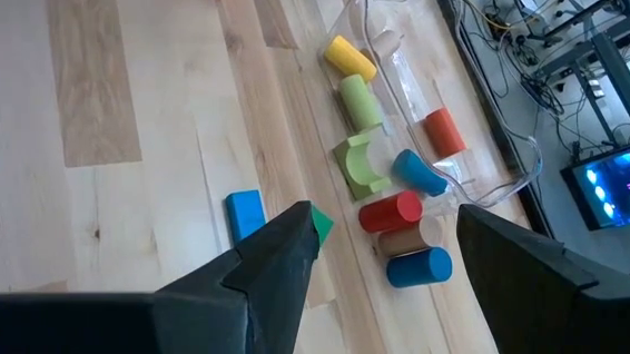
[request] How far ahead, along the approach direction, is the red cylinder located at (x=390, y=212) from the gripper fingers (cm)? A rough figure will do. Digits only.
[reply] 20
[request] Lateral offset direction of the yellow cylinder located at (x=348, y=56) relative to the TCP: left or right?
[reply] left
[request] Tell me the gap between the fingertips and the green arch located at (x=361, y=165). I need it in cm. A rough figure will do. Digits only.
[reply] 27
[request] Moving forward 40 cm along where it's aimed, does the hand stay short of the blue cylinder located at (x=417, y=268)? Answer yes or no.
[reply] no
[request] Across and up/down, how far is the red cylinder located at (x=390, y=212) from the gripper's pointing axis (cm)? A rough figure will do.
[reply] right: 2 and down: 11
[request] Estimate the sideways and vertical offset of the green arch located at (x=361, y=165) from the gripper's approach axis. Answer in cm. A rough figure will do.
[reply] left: 1 and down: 9
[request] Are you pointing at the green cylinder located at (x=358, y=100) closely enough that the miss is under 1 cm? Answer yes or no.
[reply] no
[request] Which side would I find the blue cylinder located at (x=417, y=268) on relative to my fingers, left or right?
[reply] right
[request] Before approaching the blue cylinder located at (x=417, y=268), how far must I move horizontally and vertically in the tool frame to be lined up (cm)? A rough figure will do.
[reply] right: 5 and down: 16
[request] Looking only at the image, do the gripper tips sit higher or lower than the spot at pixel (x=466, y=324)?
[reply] higher
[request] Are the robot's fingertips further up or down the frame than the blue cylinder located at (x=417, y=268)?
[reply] up
